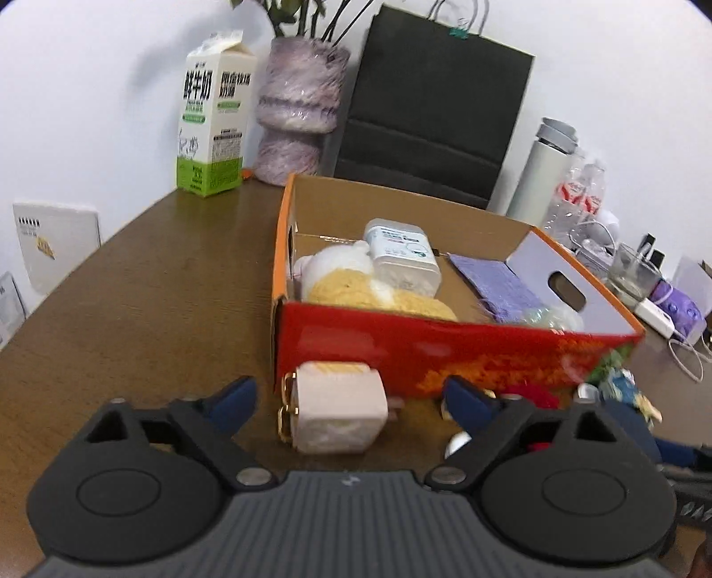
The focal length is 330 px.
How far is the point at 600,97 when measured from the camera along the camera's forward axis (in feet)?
1.472

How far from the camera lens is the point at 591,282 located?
0.972ft

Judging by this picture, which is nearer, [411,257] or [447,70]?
[411,257]

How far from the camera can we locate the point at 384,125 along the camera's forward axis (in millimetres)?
439

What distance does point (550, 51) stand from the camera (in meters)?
0.415

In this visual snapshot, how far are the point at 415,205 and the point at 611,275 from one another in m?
0.321

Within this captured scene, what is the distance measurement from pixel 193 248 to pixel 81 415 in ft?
0.659

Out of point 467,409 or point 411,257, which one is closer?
point 467,409

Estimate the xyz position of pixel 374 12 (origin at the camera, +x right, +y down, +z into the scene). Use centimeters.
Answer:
(3.6, -47.8, 40.4)

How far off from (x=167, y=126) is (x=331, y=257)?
21.81 inches

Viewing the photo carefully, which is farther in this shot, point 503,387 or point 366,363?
point 503,387

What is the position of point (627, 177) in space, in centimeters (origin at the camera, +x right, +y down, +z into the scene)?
(64.1, -28.1, 53.8)

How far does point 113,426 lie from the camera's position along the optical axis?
0.073 m

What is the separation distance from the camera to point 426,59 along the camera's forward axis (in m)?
0.384

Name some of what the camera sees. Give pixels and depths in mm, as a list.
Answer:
- purple cloth (498,284): 359 mm
- cream cube adapter (334,408): 144 mm
- black paper bag (431,111): 425 mm
- milk carton (213,119): 346 mm
- red cardboard box (445,347): 177 mm
- white container (402,255): 281 mm

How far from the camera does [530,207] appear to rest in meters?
0.465

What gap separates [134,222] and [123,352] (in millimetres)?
207

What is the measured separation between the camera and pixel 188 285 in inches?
9.86
